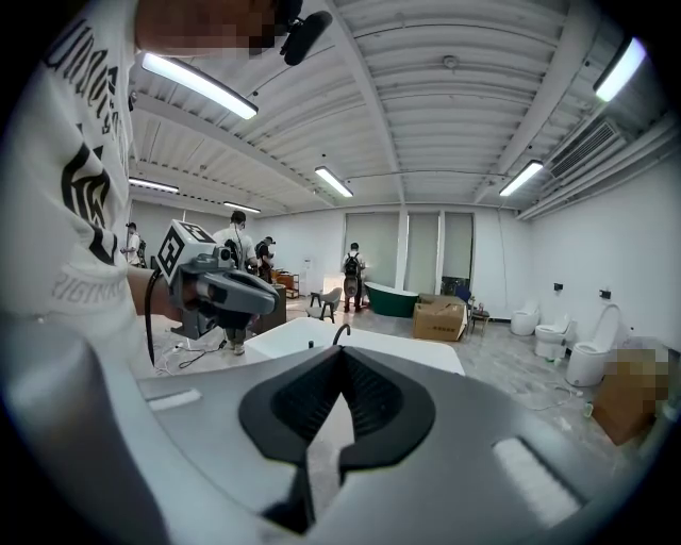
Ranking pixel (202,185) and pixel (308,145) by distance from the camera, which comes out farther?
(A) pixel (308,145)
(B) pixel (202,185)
B
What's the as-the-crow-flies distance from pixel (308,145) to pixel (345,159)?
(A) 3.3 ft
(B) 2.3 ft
B
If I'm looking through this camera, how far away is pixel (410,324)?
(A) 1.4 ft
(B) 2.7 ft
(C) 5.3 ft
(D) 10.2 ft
D
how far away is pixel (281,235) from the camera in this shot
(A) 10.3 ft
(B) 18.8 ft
B
